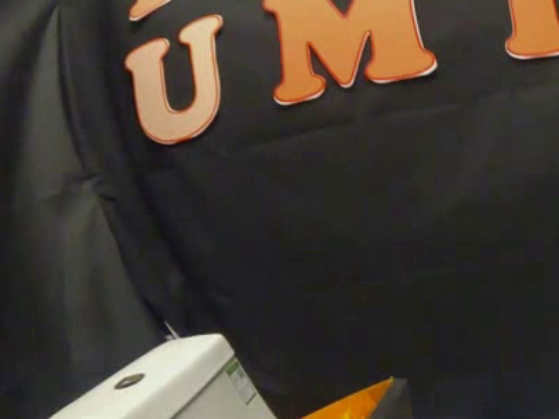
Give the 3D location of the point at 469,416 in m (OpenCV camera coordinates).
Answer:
(0.446, 0.652, 1.029)

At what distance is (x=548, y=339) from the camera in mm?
895

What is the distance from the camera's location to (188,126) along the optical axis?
118.3 cm

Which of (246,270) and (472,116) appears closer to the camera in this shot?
(472,116)

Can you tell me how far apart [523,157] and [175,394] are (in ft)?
2.80

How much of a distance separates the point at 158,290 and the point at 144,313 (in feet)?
0.31

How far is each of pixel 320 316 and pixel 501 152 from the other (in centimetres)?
64.0

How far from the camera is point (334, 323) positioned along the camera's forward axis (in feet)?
3.66

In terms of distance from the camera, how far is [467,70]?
896 millimetres

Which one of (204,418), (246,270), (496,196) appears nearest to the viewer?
(204,418)

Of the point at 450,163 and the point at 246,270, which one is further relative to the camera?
the point at 246,270

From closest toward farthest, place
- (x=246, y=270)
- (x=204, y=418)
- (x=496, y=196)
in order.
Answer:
(x=204, y=418), (x=496, y=196), (x=246, y=270)

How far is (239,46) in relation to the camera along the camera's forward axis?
3.594ft

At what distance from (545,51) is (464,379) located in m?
0.95

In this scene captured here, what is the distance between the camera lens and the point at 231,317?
1253 millimetres

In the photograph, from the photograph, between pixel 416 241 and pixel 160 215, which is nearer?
pixel 416 241

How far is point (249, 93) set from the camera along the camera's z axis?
109.7 cm

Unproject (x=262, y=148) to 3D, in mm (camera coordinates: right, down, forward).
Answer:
(-46, -164, 1099)

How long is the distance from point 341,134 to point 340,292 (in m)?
0.43

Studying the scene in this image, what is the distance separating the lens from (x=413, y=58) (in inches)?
36.66

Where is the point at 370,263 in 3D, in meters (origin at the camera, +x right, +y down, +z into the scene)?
(0.210, 0.145, 1.041)

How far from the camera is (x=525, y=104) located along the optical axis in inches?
33.67

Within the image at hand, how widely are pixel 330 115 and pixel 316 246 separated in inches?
13.74
